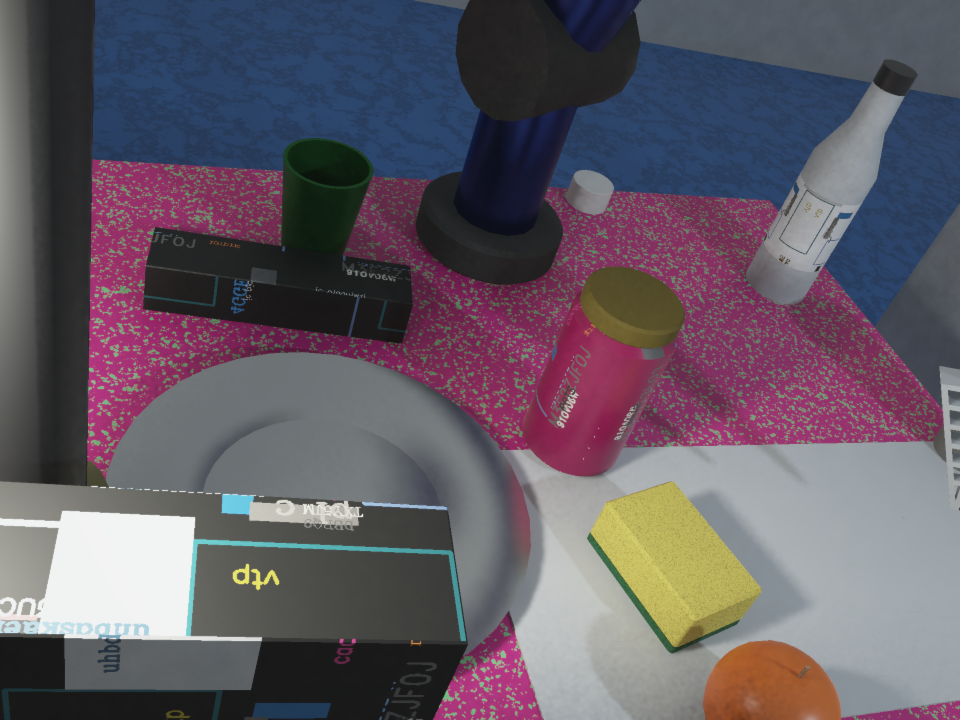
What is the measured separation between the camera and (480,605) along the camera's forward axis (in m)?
0.585

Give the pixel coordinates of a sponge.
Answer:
[672, 565]

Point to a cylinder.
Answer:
[589, 192]

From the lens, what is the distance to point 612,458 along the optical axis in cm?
69.6

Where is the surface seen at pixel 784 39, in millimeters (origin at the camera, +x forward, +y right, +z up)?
(3300, 1008, 1061)

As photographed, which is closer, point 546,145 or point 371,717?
point 371,717

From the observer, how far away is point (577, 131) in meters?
2.616

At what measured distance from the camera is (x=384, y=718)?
0.351 meters

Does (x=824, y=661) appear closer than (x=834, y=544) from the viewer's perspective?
Yes

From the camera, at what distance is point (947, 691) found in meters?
0.648

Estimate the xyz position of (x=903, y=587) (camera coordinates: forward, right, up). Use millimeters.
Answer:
(708, 301, -161)

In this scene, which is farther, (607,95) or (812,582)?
(607,95)

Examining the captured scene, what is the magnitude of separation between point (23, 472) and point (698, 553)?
16.12 inches

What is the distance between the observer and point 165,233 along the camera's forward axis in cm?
71.8

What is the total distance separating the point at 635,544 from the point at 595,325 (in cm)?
13.8

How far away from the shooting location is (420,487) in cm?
65.2

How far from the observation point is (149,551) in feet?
1.045

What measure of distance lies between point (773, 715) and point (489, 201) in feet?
1.510

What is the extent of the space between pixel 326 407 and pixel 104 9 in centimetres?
212.2
